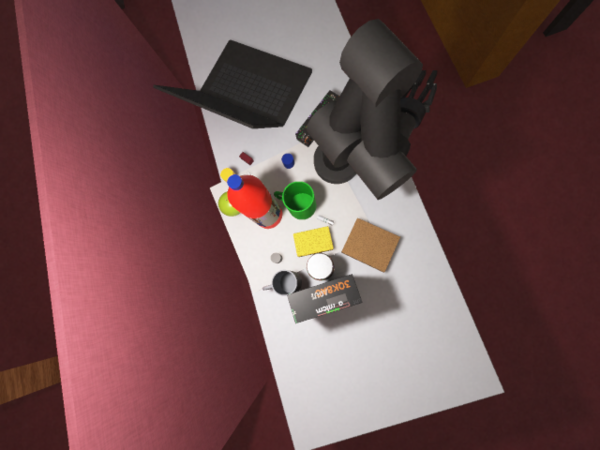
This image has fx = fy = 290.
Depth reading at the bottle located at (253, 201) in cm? 63.8
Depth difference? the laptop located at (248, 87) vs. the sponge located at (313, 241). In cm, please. 13.7
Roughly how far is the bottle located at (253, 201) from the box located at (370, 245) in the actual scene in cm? 36.5
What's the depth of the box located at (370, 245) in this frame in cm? 81.2
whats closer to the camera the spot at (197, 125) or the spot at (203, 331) spot at (203, 331)
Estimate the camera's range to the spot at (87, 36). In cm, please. 99.3
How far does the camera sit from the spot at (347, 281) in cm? 61.8
